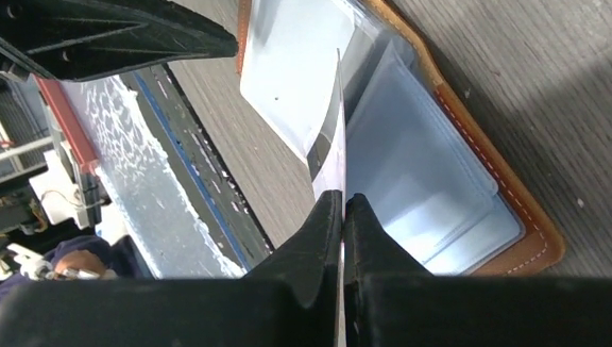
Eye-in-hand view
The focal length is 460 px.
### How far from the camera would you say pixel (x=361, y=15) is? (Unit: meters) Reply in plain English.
Pixel (x=361, y=15) lies at roughly 0.143 m from the camera.

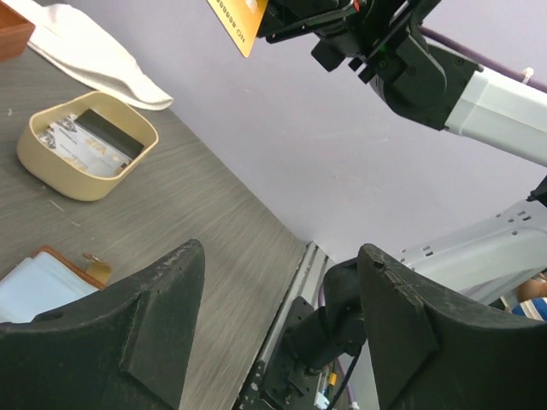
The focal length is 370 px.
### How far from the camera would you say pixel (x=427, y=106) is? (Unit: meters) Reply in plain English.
Pixel (x=427, y=106) lies at roughly 0.290 m from the camera.

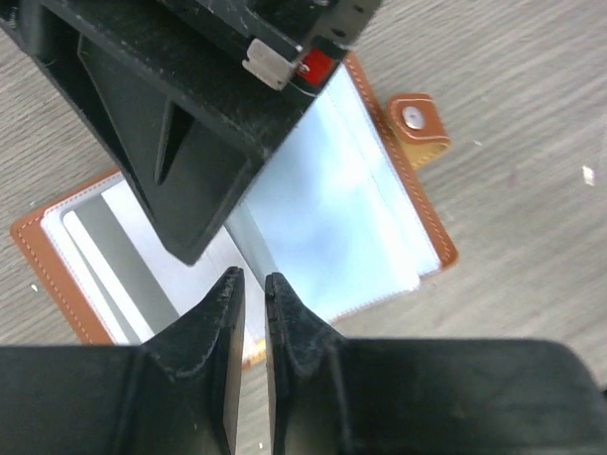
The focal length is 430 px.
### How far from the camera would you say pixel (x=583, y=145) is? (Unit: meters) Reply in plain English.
Pixel (x=583, y=145) lies at roughly 0.203 m from the camera.

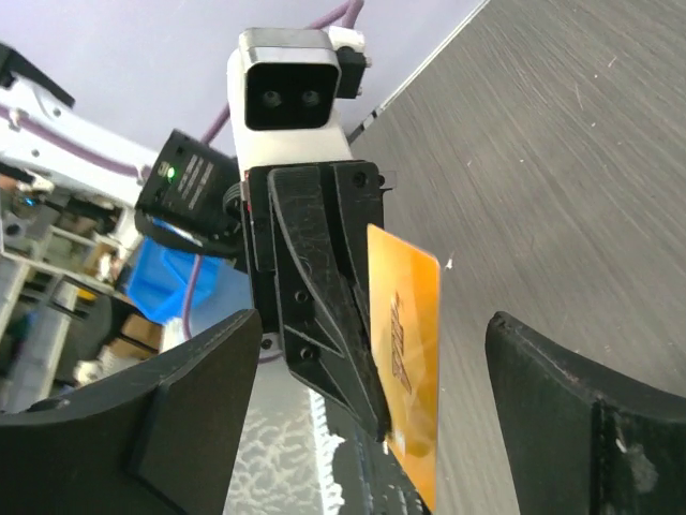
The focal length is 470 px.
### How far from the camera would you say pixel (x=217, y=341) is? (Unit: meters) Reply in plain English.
Pixel (x=217, y=341) lies at roughly 0.113 m from the camera.

